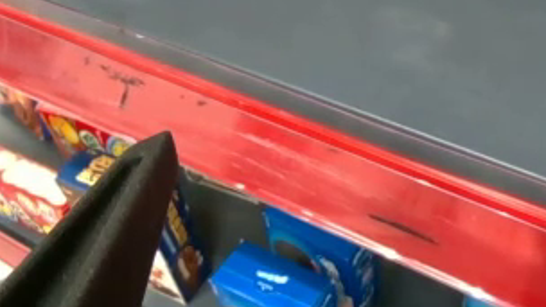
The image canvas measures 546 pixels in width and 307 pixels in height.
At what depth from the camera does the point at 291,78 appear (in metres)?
0.236

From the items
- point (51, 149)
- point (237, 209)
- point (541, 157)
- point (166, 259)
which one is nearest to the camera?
point (541, 157)

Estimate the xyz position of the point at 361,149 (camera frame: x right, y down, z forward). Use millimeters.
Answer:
(32, -1, 210)

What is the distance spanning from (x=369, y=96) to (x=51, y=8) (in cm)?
16.0

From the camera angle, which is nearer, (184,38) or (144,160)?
(144,160)

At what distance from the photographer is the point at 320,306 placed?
495mm

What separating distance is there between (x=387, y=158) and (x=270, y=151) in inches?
2.03

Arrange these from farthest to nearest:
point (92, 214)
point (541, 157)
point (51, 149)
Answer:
point (51, 149) > point (541, 157) > point (92, 214)

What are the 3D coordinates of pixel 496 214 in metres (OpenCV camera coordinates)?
(0.075, 0.020, 0.188)

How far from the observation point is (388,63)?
0.769ft

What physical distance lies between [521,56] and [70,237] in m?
0.193

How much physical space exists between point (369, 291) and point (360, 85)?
1.328ft

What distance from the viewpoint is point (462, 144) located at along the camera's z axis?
0.200 m

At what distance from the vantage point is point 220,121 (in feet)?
0.804

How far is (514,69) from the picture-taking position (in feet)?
0.730

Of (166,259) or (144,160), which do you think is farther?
(166,259)

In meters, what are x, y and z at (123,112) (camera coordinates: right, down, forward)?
(-0.066, -0.018, 0.280)

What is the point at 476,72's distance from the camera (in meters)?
0.224

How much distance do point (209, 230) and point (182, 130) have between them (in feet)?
1.516

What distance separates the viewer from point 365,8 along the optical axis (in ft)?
0.859

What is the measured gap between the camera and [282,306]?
492 millimetres

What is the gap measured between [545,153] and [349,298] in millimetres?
391

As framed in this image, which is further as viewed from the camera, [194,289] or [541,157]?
[194,289]
